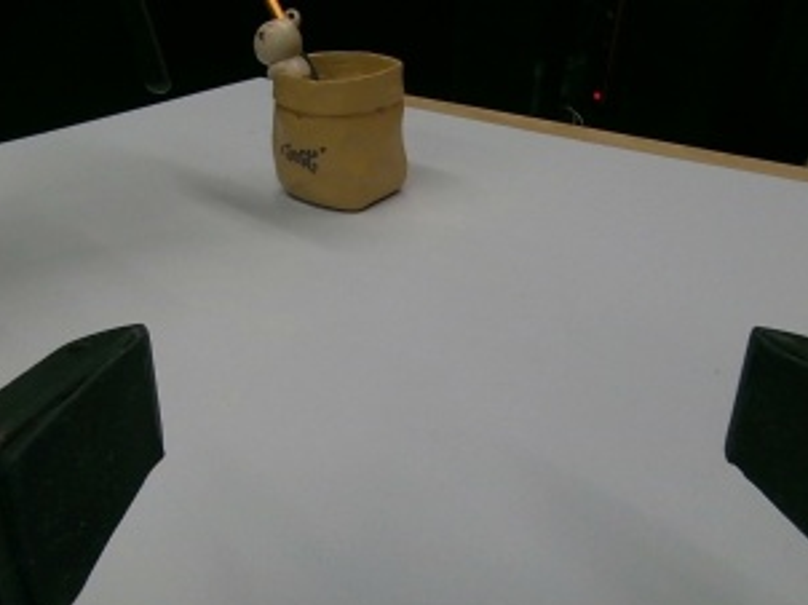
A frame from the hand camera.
Any idea how wide the tan sack-shaped pot at pixel [338, 113] is?
1: 75 mm
2: 297 mm
3: 149 mm
4: 589 mm
-> 1
